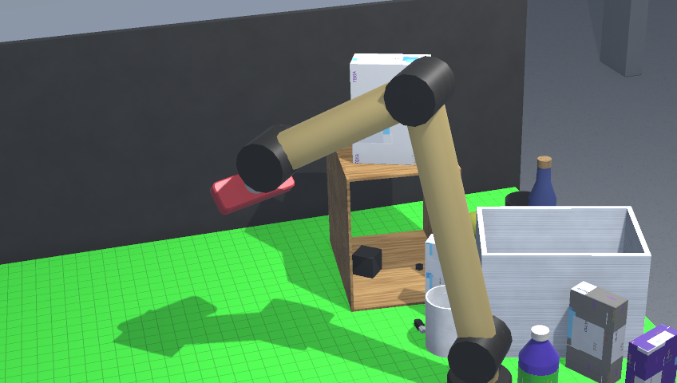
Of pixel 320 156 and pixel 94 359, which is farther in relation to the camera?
pixel 94 359

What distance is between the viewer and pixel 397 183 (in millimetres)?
2599

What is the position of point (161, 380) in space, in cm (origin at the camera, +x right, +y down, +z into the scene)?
(-33.0, 35.2, 198.9)

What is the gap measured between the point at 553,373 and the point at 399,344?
369 mm

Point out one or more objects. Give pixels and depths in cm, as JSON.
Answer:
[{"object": "box", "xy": [595, 333], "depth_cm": 189.8}, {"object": "bottle", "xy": [538, 358], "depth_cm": 178.0}]

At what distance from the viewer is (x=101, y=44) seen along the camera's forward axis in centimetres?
227.3

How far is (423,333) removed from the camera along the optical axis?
2.095 metres

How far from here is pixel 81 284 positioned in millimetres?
2323

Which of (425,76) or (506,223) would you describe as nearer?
(425,76)

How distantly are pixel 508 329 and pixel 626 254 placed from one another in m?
0.249

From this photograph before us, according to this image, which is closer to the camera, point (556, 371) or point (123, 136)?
point (556, 371)

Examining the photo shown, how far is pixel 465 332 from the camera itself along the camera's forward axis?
1840mm

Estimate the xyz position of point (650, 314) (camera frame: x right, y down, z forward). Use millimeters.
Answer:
(964, 381, 3296)

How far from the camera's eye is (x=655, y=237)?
374.8 cm

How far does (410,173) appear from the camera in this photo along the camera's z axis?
2069mm

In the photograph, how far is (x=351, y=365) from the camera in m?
2.011

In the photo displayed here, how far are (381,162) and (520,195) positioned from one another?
0.491 meters

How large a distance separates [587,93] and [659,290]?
71.66 inches
